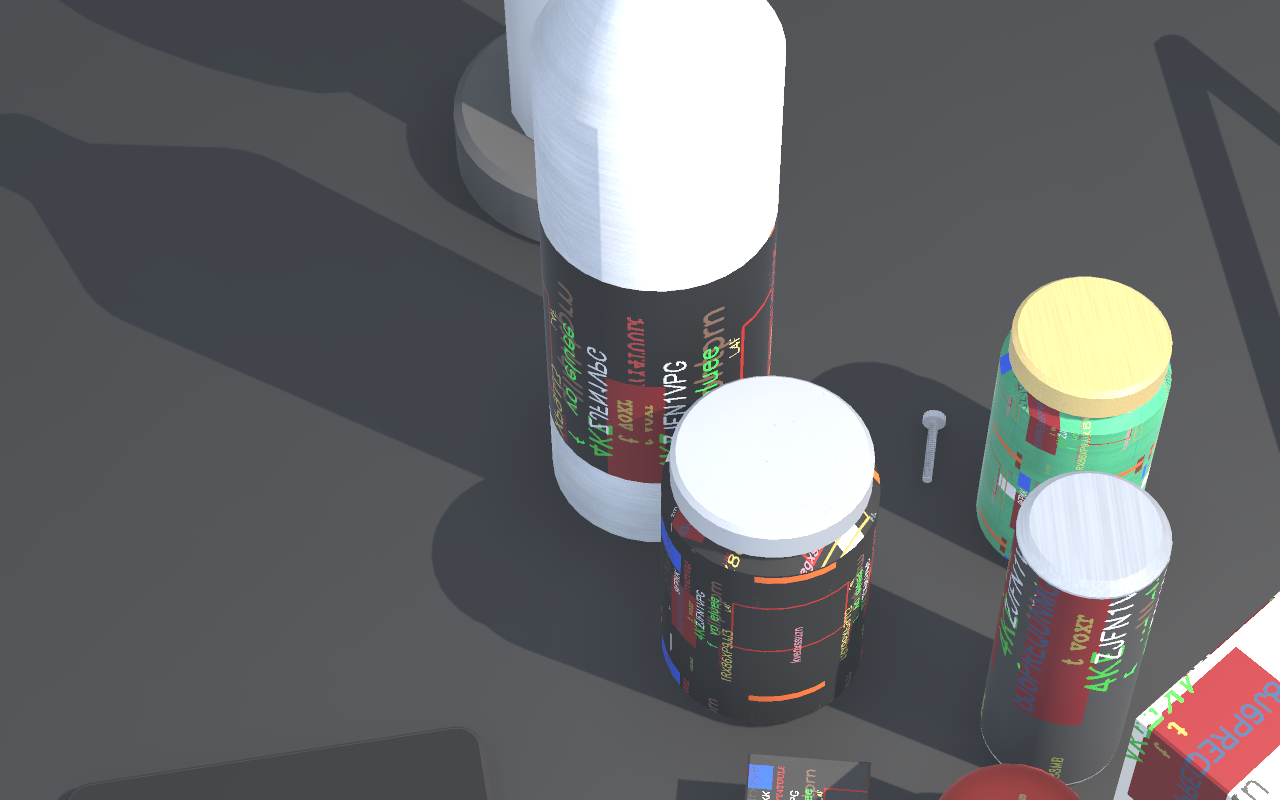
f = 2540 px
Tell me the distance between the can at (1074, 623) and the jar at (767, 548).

10.8 cm.

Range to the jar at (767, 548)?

87.8 cm.

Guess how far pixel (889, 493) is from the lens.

103.7 cm.

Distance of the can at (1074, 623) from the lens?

86.3 cm.

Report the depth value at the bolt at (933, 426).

105.0 cm.

